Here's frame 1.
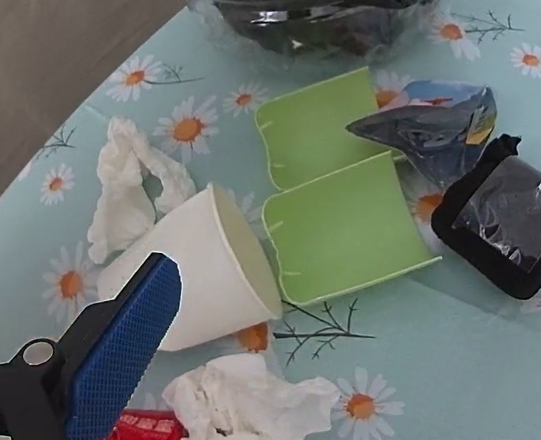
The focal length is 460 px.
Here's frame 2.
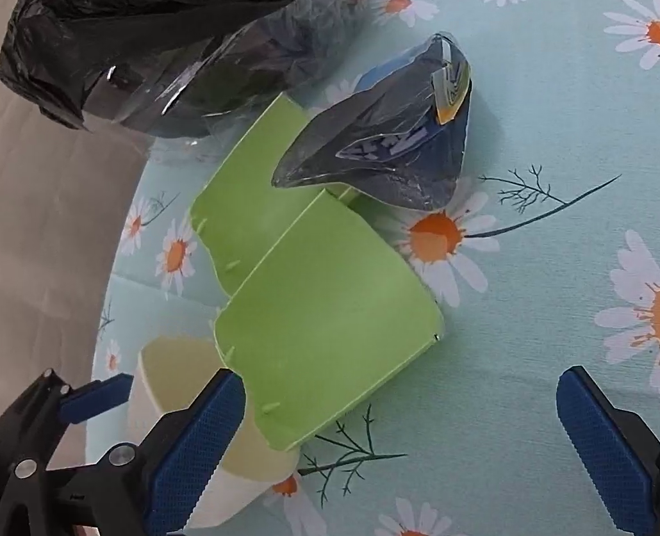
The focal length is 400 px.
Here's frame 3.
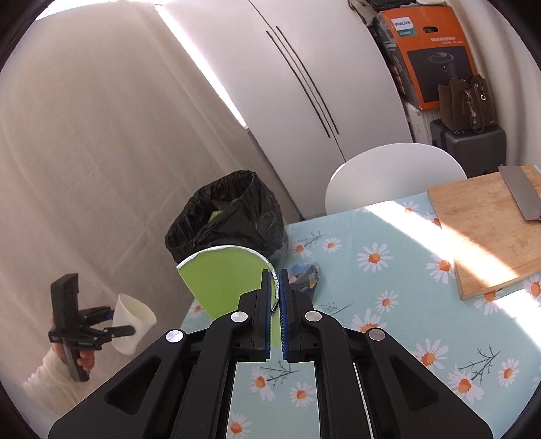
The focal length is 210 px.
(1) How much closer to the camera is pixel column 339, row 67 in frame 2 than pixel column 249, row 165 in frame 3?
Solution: 101.4 cm
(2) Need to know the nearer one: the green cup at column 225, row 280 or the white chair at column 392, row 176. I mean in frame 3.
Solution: the green cup
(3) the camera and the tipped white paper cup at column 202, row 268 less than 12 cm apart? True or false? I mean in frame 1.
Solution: false
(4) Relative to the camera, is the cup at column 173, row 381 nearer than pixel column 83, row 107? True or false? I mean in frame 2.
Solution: true
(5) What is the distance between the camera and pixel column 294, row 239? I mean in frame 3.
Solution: 49.1 cm
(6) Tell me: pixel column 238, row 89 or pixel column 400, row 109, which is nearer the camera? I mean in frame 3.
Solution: pixel column 400, row 109
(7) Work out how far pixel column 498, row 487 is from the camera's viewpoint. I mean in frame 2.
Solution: 11.5 cm
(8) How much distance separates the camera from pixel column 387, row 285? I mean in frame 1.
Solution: 25.7 cm
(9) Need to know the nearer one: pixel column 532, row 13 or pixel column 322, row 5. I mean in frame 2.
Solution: pixel column 532, row 13
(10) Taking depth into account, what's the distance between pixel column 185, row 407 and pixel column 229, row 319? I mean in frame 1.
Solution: 5.4 cm
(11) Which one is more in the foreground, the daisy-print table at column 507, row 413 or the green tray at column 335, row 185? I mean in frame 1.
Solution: the daisy-print table
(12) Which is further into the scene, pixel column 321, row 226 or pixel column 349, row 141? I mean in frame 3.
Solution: pixel column 349, row 141
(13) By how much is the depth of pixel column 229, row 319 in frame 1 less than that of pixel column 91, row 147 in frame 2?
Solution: 26.9 cm
